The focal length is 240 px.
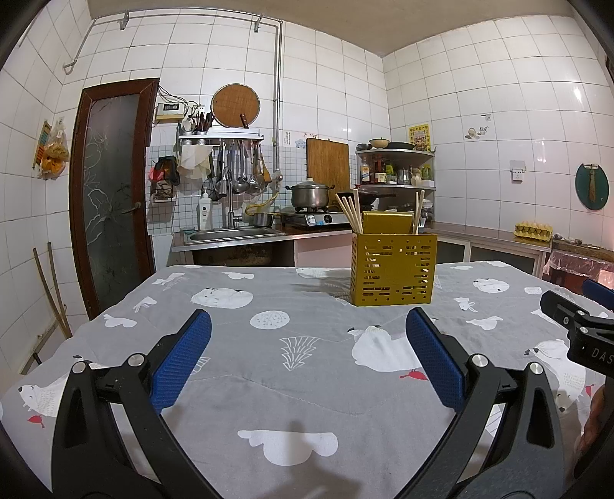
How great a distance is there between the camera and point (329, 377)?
0.229 meters

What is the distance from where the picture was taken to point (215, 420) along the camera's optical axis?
15.6 centimetres

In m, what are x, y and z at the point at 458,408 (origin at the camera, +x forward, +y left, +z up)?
(0.051, -0.049, -0.053)

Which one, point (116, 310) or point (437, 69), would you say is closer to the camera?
point (116, 310)

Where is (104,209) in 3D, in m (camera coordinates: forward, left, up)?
(1.149, 1.359, 0.234)

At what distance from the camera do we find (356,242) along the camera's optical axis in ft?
1.302

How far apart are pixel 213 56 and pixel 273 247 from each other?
1556mm

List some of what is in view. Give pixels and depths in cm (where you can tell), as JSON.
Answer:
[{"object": "sink counter", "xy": [234, 235]}, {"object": "yellow slotted utensil holder", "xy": [393, 268], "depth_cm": 39.5}, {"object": "table", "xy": [246, 387], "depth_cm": 20.7}, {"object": "dark door", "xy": [108, 200], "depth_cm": 115.0}, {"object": "pot", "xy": [310, 195], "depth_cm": 146.9}]

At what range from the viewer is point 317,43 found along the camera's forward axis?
66.76 inches

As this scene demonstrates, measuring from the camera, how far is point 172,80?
1.191 m

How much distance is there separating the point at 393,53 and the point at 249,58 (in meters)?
1.722

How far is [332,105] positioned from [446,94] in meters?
1.124

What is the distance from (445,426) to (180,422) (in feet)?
0.776

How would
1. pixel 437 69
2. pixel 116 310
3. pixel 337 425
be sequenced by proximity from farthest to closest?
pixel 437 69 → pixel 116 310 → pixel 337 425

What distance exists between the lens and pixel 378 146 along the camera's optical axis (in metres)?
1.916

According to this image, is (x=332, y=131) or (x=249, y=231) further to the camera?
(x=332, y=131)

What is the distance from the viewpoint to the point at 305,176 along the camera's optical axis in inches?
73.15

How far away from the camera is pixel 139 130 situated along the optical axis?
1167mm
